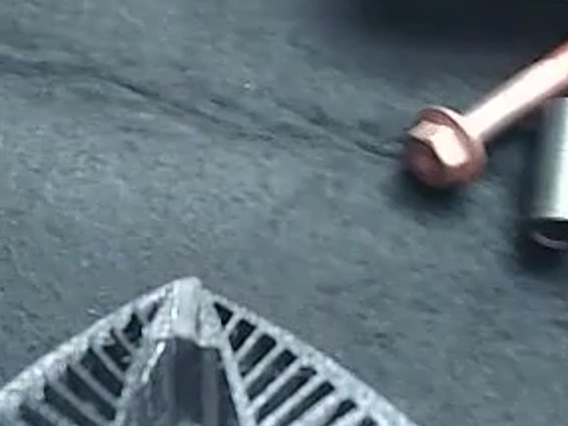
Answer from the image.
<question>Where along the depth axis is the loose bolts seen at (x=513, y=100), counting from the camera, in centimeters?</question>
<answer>22.2</answer>
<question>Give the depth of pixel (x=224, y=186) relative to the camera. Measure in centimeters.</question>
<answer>20.9</answer>
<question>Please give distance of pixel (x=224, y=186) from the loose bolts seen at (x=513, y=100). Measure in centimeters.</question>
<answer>7.4</answer>
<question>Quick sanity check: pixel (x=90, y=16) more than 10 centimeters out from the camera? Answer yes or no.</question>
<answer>Yes</answer>
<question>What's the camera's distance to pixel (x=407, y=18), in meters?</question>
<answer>0.238</answer>
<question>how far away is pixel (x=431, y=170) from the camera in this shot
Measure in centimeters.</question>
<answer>21.5</answer>
